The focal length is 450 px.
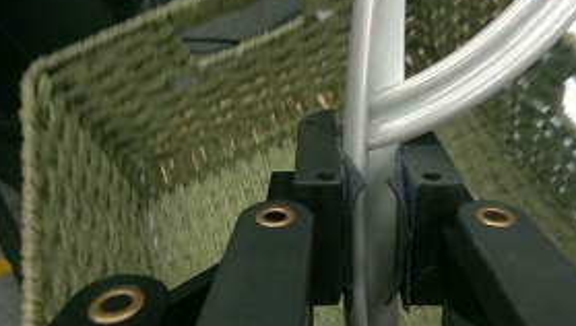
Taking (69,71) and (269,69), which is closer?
(69,71)

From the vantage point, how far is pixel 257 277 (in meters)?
0.065

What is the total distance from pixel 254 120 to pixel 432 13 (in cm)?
14.1

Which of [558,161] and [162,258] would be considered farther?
[162,258]

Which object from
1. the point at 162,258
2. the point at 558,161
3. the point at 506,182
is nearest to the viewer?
the point at 558,161

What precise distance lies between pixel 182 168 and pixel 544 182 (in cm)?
23.4

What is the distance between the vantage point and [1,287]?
795mm

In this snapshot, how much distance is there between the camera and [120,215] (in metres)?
0.273

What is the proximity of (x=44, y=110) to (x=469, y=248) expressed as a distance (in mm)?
234

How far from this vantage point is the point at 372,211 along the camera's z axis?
0.094 metres

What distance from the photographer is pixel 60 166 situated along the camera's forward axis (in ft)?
0.760

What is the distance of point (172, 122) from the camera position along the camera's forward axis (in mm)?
300

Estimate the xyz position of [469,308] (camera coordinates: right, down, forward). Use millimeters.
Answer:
(31, 25, 74)

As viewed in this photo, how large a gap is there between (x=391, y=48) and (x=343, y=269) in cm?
4.7

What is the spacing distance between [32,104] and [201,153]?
0.361ft

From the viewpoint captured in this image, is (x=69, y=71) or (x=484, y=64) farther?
(x=69, y=71)

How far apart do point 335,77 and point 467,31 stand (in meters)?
0.096

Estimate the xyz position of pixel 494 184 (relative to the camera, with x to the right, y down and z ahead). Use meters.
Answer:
(0.129, 0.013, 0.268)

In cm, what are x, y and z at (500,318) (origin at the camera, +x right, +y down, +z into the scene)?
(3.0, 2.2, 6.0)

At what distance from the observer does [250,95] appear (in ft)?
1.009

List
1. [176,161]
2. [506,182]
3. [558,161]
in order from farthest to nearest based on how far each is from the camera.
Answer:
[176,161] > [506,182] > [558,161]

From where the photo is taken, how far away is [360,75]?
9.1cm

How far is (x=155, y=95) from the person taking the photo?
0.285m
